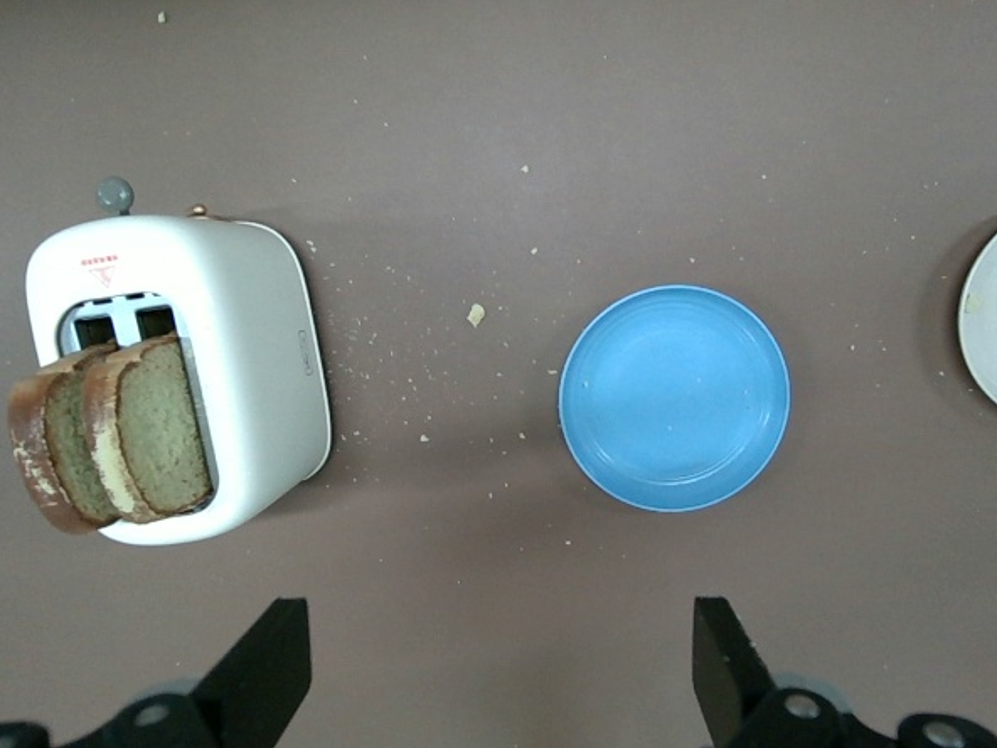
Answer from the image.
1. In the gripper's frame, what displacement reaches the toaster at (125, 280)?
Left 0.259 m, then up 0.093 m, then forward 0.260 m
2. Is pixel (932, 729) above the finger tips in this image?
No
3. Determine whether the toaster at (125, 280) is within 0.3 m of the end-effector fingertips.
No
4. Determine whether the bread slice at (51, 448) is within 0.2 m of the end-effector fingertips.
No
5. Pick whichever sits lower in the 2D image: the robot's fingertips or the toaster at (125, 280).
The robot's fingertips
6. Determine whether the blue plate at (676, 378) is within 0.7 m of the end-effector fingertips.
Yes
